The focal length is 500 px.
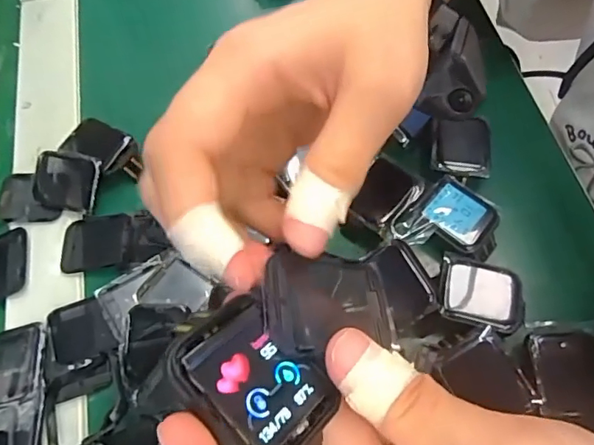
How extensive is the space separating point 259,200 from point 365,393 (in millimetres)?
87

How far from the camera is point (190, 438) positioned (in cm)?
12.4

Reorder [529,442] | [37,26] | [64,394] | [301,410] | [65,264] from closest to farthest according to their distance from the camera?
[529,442] < [301,410] < [64,394] < [65,264] < [37,26]

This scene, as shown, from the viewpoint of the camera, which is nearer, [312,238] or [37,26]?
[312,238]

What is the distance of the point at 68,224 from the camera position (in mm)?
302

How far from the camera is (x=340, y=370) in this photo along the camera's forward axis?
13.6cm

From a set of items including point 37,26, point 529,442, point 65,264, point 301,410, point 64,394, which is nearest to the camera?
point 529,442

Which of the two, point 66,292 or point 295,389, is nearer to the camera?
point 295,389

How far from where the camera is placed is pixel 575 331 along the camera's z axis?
245 millimetres

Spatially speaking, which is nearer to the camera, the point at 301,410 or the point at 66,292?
the point at 301,410

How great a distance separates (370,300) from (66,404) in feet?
0.591

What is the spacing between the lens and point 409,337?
26.7 cm

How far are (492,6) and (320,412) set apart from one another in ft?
1.230

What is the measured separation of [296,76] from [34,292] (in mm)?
211

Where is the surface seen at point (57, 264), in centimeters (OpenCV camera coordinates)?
(-13.3, 2.3, 29.1)

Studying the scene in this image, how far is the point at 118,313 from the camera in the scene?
10.72 inches

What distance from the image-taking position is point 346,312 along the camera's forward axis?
15.7 cm

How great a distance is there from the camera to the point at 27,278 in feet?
0.942

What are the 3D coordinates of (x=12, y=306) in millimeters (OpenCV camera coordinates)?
(-152, 45, 283)

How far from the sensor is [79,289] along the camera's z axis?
286 mm

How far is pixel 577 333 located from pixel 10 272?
0.996ft

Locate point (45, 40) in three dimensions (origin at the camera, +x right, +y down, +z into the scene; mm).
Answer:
(-183, -133, 372)

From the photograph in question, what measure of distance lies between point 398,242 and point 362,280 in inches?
4.08
